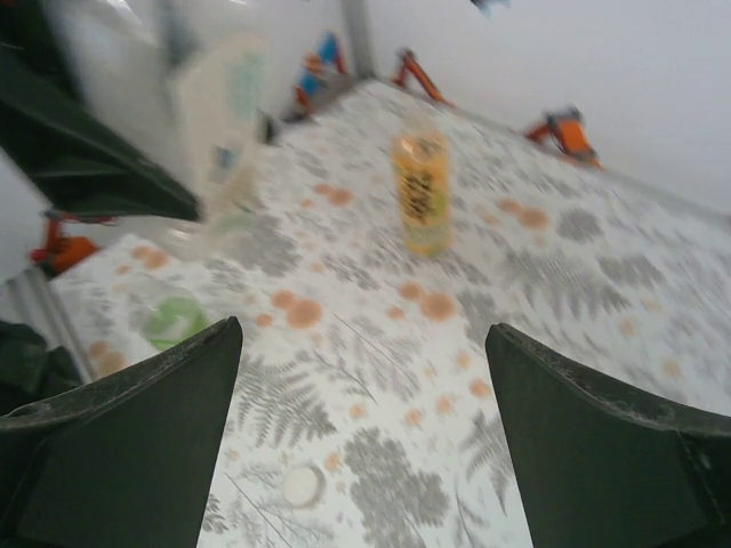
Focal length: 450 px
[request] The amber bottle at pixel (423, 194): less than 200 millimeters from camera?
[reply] No
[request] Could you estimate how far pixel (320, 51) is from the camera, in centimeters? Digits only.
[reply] 90
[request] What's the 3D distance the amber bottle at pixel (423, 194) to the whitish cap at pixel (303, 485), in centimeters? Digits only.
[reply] 34
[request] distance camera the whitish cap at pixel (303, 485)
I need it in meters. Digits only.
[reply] 0.45
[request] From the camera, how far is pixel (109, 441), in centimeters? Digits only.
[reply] 7
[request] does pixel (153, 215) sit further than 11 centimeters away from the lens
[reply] Yes
